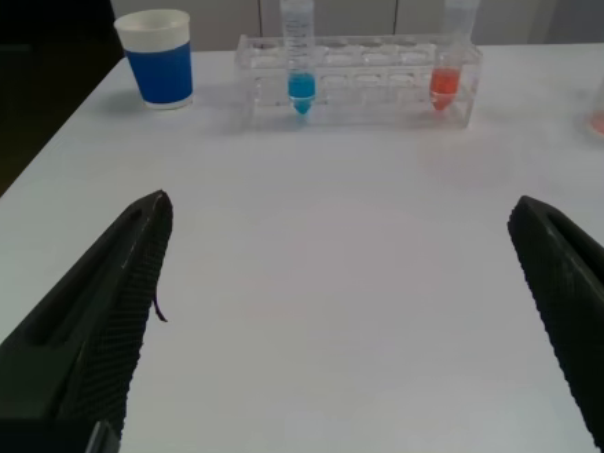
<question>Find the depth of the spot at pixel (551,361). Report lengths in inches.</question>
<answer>10 inches</answer>
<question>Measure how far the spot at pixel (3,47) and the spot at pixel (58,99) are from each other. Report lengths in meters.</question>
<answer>1.05 meters</answer>
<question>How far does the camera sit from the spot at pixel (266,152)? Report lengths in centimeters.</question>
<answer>43 centimeters</answer>
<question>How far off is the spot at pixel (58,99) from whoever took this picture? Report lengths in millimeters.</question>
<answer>2331 millimeters</answer>
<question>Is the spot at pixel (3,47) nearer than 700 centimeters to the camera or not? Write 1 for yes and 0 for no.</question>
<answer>1</answer>
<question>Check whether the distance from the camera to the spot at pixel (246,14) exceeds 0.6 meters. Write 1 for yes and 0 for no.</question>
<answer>1</answer>
